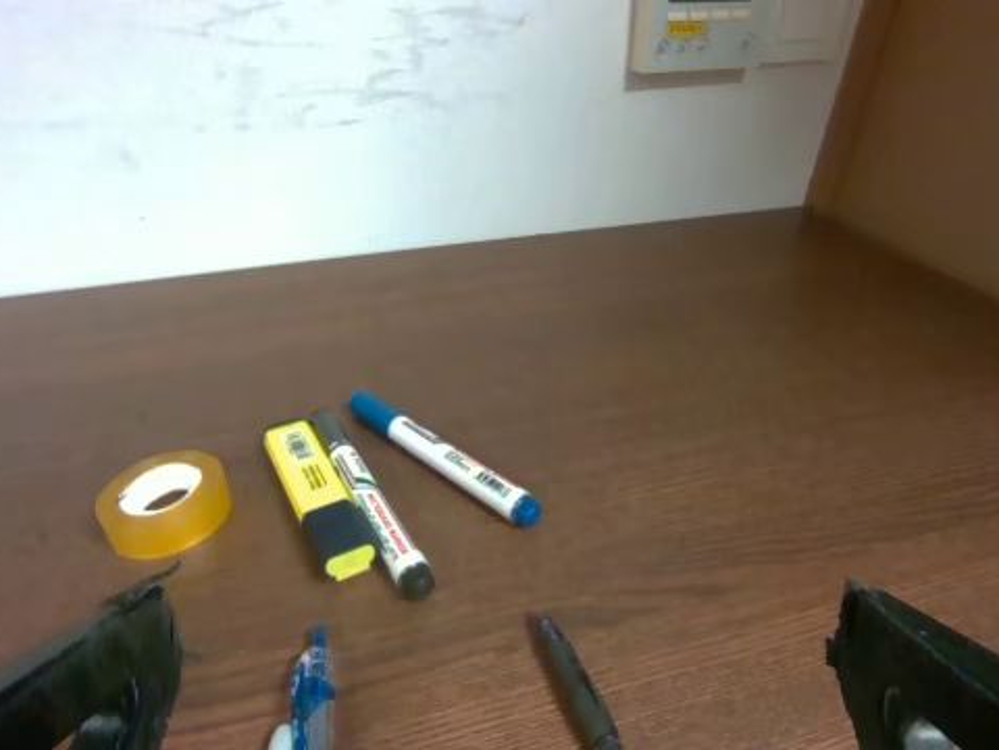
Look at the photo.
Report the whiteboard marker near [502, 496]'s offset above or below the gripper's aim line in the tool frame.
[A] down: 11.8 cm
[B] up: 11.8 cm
A
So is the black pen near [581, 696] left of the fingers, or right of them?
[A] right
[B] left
A
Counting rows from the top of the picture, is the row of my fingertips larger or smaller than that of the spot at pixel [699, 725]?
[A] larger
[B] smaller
B
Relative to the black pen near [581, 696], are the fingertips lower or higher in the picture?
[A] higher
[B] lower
A
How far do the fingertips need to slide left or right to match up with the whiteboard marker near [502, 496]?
left: 0.6 cm
